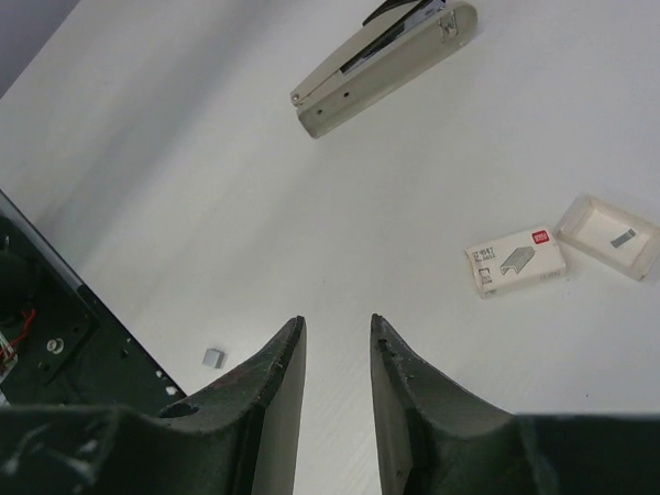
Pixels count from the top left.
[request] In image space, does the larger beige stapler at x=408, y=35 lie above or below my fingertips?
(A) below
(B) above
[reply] (B)
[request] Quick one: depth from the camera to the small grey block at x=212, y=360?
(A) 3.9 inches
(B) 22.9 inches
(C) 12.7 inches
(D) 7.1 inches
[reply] (C)
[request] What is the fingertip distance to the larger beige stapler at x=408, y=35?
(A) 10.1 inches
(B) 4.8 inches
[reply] (A)
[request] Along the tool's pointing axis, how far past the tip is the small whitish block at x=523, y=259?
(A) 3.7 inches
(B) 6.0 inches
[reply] (A)
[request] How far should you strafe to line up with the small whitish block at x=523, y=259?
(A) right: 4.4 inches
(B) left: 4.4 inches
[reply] (A)
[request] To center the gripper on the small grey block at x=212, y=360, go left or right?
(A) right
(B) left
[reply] (B)
